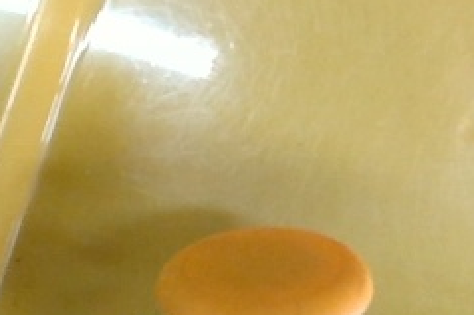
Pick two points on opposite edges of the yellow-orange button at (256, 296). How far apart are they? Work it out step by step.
True span ~ 4.0 cm
Edge pixels: (157, 296), (371, 296)
Span in the image = 371 - 157 = 214 px
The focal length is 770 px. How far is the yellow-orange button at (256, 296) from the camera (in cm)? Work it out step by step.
Distance from the camera = focal length * true span / span in the image = 770 * 4.0 / 214 = 14.4 cm
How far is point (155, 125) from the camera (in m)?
0.19
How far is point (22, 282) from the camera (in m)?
0.18
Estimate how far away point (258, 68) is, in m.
0.20
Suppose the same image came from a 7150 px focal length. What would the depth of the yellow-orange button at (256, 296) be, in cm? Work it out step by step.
Distance from the camera = focal length * true span / span in the image = 7150 * 4.0 / 214 = 133.6 cm
